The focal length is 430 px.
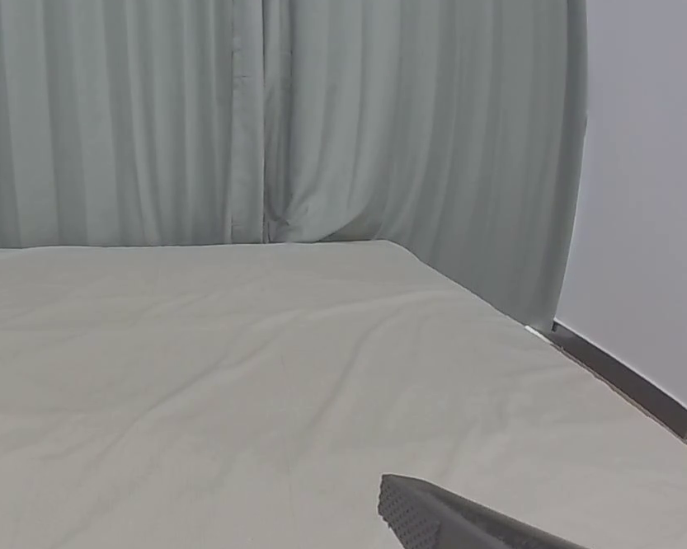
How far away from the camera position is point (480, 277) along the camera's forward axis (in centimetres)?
177.6

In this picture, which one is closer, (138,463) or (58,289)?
(138,463)

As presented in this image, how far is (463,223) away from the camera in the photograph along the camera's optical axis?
1676 mm

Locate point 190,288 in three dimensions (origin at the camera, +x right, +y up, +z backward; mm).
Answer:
(-368, -36, -994)

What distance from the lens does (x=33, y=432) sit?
430mm

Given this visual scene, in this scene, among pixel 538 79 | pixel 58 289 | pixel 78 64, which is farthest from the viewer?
pixel 538 79

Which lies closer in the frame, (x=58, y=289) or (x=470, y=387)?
(x=470, y=387)

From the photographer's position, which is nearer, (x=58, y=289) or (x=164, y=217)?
(x=58, y=289)

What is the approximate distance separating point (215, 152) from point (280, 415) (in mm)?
1045

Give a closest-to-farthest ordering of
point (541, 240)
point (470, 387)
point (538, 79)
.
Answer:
point (470, 387), point (538, 79), point (541, 240)

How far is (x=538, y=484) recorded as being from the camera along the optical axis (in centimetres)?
51.3

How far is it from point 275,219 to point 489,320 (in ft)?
2.609

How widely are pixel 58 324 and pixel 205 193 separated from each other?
2.605ft

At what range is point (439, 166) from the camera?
159.1cm

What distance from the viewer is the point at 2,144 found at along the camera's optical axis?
1.069m

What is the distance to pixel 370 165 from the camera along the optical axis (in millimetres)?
1484

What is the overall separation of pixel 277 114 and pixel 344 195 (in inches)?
14.06

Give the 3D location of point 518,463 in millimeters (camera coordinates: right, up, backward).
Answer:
(239, -237, -548)

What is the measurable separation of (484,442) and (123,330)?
0.641m

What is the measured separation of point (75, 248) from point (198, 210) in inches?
17.71

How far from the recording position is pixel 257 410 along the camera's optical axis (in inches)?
22.79

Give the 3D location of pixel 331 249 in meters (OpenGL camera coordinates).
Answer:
(-0.037, 0.083, -1.447)

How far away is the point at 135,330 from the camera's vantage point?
75.0cm
